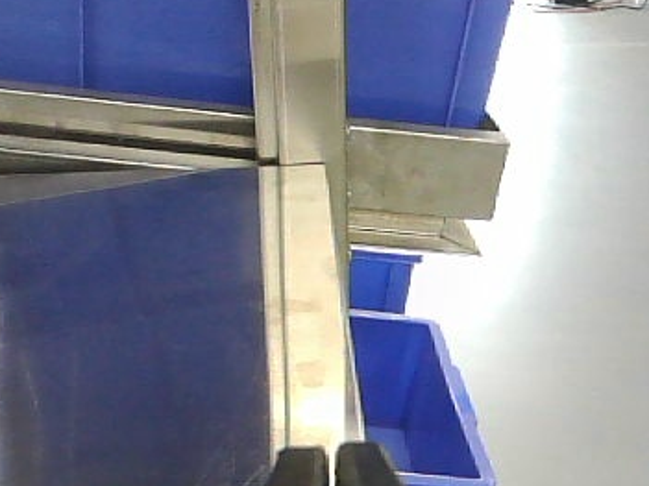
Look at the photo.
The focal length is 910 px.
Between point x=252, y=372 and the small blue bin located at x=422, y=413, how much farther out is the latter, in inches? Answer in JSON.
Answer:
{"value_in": 31.6}
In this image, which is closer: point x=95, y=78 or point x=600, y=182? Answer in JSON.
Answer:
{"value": "point x=95, y=78"}
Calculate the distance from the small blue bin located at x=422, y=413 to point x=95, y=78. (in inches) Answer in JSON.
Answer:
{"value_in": 26.9}
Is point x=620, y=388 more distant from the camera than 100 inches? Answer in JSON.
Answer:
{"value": false}
